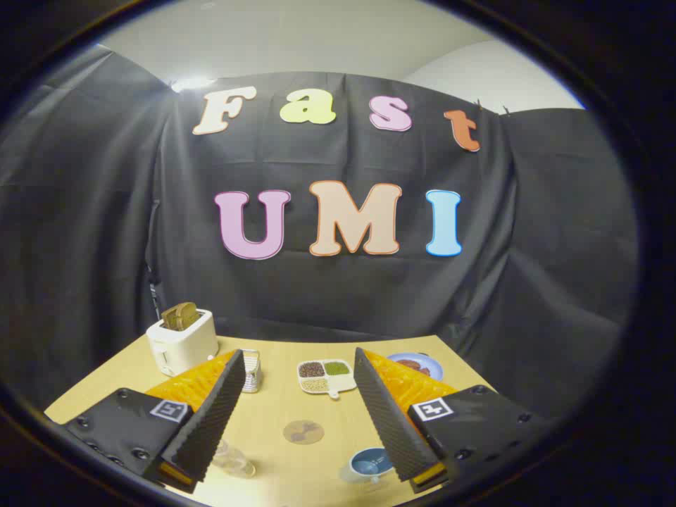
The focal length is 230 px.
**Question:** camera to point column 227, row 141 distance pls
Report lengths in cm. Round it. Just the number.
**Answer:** 78

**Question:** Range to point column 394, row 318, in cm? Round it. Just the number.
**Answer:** 91

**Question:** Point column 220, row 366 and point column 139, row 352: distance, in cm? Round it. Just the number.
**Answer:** 72

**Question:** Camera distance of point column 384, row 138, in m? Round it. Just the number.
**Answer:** 0.86

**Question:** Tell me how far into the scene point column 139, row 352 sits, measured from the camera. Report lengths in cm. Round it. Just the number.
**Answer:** 46

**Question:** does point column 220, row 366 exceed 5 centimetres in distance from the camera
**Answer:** Yes

